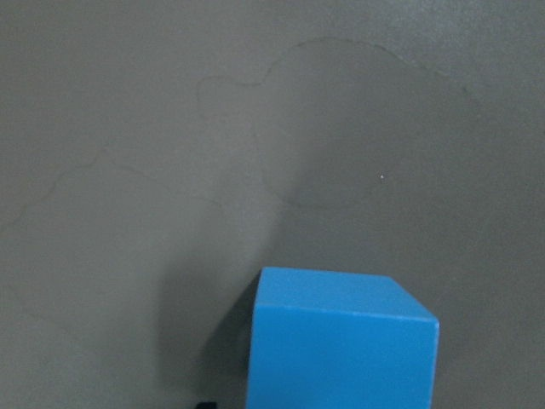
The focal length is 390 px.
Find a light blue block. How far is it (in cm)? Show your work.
Pixel: (343, 340)
Edge pixels: (252, 337), (436, 350)
Span in pixels = √((436 - 252)² + (350 - 337)²) = 184 px
Actual span ≈ 4.9 cm
Depth = focal length · actual span / span in pixels = 390 · 4.9 / 184 = 10.4 cm
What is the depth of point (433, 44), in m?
0.15
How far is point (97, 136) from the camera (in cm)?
15.6
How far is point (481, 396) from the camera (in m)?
0.16
